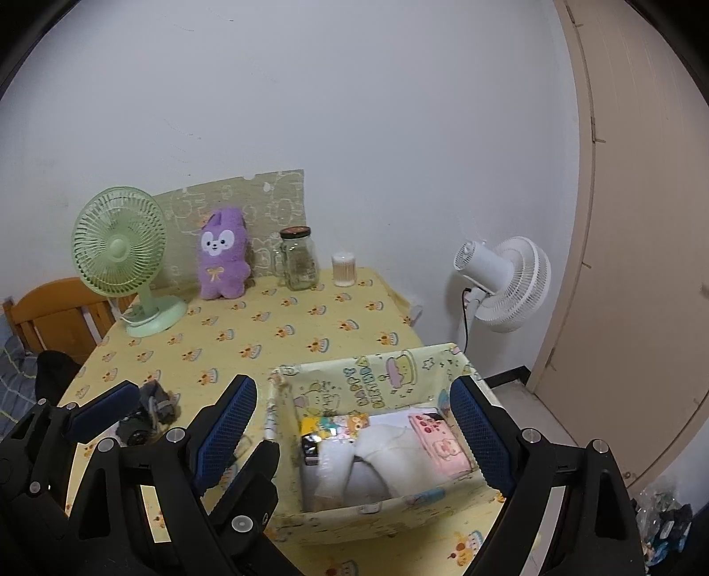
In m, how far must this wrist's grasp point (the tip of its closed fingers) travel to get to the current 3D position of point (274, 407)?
0.119

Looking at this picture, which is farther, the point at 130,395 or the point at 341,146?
the point at 341,146

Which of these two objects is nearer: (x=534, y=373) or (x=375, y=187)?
(x=375, y=187)

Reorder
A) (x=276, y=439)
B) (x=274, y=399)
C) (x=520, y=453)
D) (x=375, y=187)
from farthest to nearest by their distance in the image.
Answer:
(x=375, y=187) → (x=274, y=399) → (x=276, y=439) → (x=520, y=453)

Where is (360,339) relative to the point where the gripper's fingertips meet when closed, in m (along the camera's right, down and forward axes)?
(0.012, 0.022, 0.336)

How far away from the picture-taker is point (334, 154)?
0.623 m

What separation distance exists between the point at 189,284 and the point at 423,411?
27.36 inches

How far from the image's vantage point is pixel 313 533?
0.133 m

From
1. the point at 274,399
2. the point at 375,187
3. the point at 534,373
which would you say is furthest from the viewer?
the point at 534,373

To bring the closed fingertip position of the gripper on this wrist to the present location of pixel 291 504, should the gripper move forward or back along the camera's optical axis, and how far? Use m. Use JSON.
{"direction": "forward", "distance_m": 0.033}

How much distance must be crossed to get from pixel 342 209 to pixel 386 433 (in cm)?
59.7

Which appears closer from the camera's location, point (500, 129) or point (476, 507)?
point (476, 507)

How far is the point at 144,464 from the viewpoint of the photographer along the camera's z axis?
55mm

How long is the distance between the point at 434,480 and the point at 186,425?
0.312 meters

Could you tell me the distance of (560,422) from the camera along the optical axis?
3.181ft

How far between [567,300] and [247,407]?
1273mm

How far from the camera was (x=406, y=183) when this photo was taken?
693 mm

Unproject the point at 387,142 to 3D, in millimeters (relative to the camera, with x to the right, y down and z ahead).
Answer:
(94, -432, 630)

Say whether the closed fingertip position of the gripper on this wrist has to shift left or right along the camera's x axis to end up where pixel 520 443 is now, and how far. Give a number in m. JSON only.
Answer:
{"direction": "right", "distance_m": 0.051}

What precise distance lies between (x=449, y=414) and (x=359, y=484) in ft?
0.412

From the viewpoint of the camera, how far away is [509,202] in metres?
0.772

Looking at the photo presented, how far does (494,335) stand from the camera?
3.415 feet

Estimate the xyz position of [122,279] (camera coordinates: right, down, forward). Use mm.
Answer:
(-442, -49, 384)

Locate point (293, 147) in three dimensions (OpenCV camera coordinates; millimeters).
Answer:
(-149, -398, 593)

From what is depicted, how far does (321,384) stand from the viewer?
26.8 cm

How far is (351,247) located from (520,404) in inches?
45.20

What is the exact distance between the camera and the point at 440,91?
569 mm
